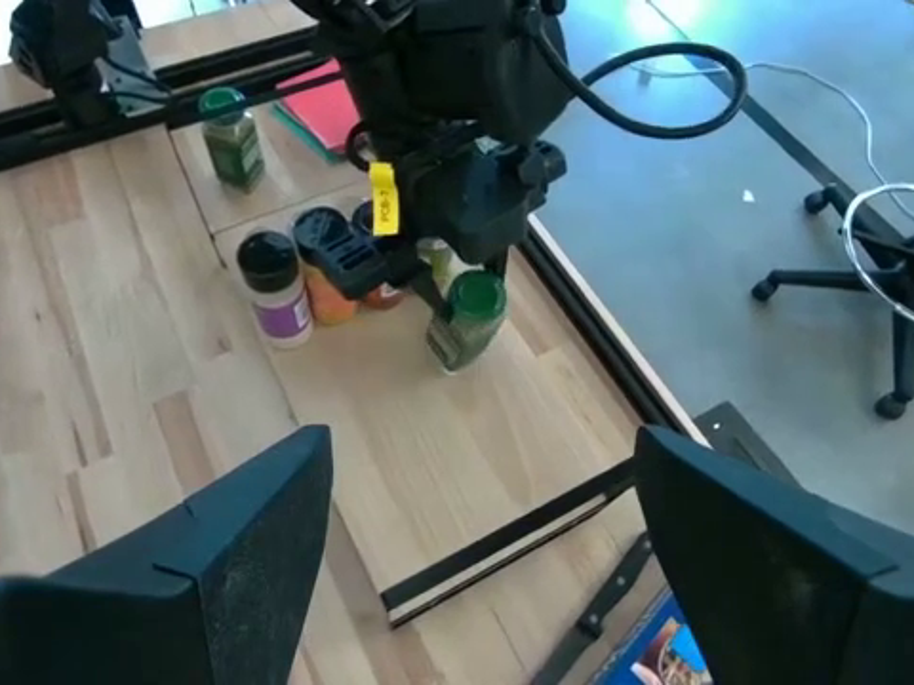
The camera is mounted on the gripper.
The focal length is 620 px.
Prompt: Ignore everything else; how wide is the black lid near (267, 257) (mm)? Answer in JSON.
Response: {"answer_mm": 43}

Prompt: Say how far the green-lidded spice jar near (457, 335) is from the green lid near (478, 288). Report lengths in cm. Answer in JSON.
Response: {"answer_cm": 4.8}

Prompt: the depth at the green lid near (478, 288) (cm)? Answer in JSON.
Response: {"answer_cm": 47.0}

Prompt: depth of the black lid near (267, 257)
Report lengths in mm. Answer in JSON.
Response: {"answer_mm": 469}

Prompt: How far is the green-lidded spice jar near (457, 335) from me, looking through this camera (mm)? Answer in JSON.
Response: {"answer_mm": 499}

